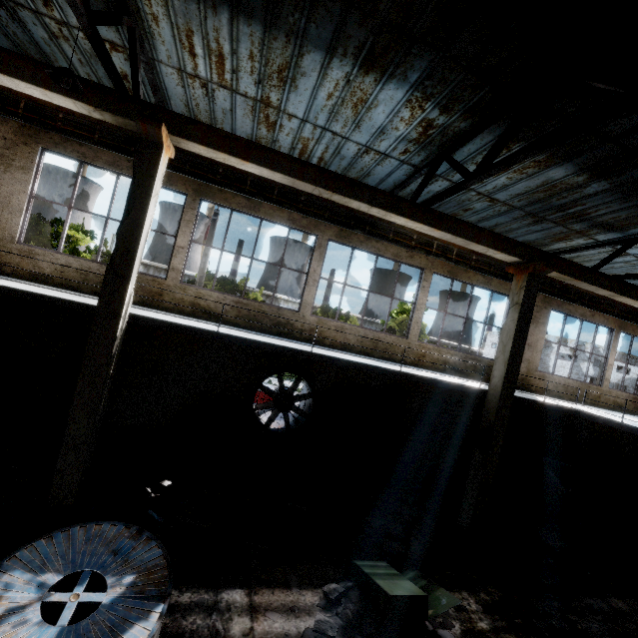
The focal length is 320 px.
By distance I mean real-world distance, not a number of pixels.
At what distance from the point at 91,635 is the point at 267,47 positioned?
8.98 meters

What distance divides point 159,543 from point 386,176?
9.95 m

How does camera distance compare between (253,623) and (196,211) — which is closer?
(253,623)

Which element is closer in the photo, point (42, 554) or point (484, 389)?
point (42, 554)

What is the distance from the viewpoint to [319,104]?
23.5 ft

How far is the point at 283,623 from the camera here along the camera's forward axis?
5104 mm

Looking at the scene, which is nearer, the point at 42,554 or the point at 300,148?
the point at 42,554

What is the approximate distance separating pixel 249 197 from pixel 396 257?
209 inches

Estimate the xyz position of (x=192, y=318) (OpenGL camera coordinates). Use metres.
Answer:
(-3.81, 0.04, -9.59)

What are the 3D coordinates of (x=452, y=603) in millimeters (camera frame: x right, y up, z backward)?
(2238, -4762, -5367)

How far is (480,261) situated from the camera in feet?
39.4

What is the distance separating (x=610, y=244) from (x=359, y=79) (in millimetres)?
9745

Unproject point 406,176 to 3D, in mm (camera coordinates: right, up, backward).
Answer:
(2548, 4154, -9277)

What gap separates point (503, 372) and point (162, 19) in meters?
11.1

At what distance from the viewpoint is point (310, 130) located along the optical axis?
8.18 meters

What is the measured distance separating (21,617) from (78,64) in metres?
10.6

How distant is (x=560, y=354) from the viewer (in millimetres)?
66057

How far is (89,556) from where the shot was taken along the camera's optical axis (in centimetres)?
417

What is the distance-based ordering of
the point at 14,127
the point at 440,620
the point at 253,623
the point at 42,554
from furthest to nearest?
the point at 14,127, the point at 440,620, the point at 253,623, the point at 42,554

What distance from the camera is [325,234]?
10.5 metres

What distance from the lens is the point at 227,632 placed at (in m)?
4.76

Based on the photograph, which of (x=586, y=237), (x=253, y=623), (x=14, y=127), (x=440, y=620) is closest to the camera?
(x=253, y=623)

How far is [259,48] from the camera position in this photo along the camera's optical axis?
6.05 m
